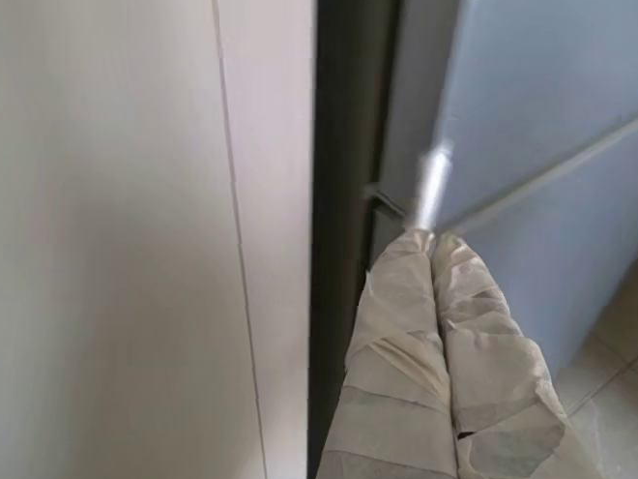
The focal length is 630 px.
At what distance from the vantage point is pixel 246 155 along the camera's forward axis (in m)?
0.39

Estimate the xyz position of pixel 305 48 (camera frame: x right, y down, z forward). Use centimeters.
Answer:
(-0.6, -10.8, 37.2)

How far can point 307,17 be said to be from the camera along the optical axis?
0.36 metres

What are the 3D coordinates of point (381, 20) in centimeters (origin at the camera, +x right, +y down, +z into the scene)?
(3.7, -12.6, 37.4)

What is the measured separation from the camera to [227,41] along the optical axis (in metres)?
0.33

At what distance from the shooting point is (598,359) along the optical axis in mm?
1332

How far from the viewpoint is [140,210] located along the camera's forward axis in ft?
1.14

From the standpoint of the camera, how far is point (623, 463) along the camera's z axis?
1170mm

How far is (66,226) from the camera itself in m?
0.32

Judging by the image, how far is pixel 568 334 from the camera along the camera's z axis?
40.77 inches

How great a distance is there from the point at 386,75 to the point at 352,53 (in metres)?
0.03

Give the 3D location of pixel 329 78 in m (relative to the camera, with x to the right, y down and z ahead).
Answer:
(0.007, -0.098, 0.395)

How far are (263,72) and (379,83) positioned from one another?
8.2 cm

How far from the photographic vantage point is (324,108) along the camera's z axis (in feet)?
1.35
